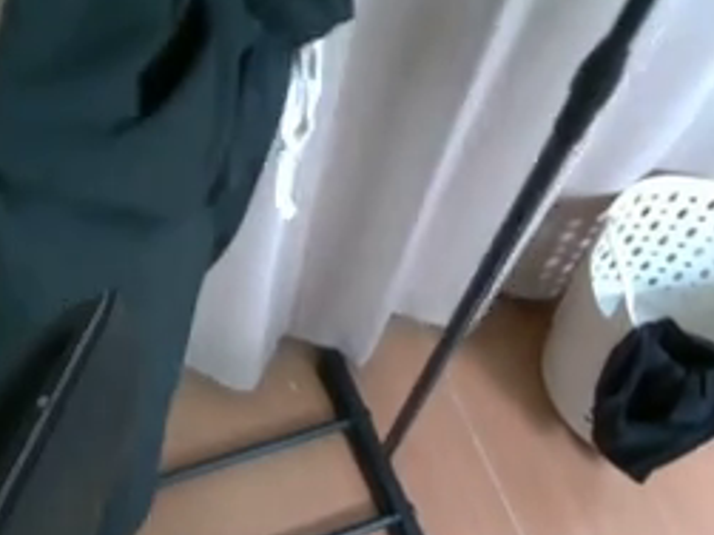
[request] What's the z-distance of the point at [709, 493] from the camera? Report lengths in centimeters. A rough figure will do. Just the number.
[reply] 147
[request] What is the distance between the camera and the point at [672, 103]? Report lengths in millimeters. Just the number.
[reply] 1200
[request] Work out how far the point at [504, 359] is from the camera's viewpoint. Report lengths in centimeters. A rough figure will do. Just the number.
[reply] 155
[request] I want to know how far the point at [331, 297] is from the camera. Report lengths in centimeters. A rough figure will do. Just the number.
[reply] 132
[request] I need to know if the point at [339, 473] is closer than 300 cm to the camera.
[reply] yes
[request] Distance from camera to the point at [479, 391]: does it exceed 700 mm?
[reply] yes
